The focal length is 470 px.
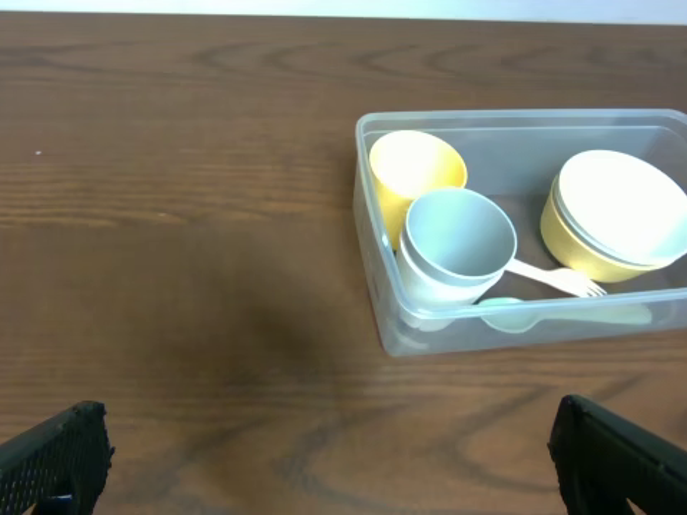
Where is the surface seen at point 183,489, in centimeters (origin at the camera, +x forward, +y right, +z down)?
(30.1, -10.6, 15.4)

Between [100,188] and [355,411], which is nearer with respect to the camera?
[355,411]

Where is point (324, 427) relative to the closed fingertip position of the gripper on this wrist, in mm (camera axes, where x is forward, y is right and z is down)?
(241, -9, 89)

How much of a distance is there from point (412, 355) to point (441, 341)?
0.03 m

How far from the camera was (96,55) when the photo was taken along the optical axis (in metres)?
0.54

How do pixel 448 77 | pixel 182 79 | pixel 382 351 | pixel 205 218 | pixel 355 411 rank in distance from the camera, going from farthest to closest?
pixel 448 77
pixel 182 79
pixel 205 218
pixel 382 351
pixel 355 411

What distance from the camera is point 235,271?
1.305 ft

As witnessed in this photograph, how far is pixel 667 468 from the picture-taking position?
2.63 inches

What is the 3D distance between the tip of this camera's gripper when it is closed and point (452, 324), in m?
0.23

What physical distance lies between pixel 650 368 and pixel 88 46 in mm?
678

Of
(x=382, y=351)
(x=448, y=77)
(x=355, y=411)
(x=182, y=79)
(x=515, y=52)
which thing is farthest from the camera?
(x=515, y=52)

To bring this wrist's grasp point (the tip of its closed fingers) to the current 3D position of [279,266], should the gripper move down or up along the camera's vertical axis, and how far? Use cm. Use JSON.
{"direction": "up", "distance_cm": 2.6}

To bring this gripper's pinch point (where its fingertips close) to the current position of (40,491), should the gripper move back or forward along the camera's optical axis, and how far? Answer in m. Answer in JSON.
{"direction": "back", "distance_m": 0.019}

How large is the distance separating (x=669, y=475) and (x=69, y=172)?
0.50 meters

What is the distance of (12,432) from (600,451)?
363 millimetres

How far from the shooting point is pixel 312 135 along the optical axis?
50.4 cm

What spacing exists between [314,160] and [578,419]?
42.6 cm

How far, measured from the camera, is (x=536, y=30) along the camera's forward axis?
0.68m

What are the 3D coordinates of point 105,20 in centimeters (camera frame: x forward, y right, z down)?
(57.5, -30.5, -30.3)

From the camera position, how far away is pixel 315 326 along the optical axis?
37.8cm

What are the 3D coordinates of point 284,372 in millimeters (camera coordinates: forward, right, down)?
(354, -46, 88)

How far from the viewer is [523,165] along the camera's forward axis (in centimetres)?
45.5

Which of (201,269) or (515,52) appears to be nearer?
(201,269)

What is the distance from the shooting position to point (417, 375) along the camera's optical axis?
367 mm

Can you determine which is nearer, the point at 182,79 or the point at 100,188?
the point at 100,188

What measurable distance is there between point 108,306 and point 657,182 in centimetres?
48.6

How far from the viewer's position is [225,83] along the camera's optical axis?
0.53 m
